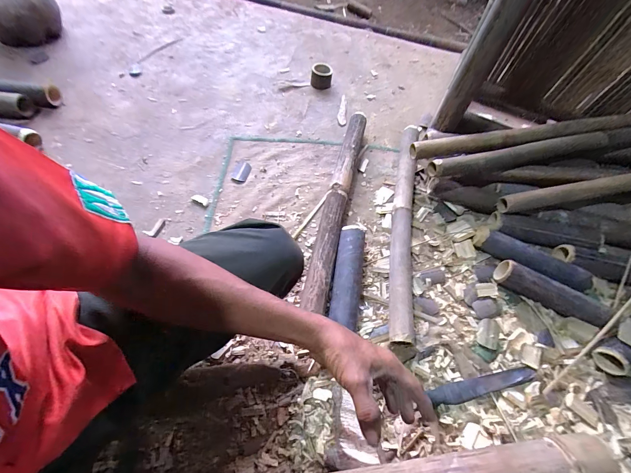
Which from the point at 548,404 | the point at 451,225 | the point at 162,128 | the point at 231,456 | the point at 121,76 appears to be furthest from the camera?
the point at 121,76

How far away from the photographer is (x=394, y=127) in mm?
968

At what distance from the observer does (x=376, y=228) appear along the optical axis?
756 mm

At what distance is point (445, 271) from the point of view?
709mm

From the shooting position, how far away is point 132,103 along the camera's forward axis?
35.86 inches

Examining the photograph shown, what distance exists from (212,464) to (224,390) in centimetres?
11.3

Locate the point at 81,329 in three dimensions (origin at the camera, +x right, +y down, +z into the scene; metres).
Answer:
(-0.274, 0.109, 0.341)

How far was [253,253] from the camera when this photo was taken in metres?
0.43

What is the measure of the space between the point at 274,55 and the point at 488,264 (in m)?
1.00

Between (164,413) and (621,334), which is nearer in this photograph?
(164,413)

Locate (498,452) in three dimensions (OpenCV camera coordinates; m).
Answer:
(0.288, 0.339, 0.456)

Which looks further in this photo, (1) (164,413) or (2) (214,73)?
(2) (214,73)

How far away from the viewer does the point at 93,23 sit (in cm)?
106.9

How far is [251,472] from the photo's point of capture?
0.49m

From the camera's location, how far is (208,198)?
77.1cm

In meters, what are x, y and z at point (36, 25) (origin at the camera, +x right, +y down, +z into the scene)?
(-0.890, -0.674, 0.926)

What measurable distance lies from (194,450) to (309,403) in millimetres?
213

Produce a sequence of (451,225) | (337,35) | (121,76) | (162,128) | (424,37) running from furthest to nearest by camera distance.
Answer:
(424,37) > (337,35) > (121,76) > (162,128) > (451,225)

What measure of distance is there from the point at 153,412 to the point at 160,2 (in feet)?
4.81

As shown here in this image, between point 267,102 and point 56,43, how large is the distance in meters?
0.73

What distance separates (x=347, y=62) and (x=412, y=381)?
1.12 m

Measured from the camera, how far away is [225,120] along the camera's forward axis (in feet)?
3.00

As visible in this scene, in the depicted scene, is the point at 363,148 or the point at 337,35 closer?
the point at 363,148
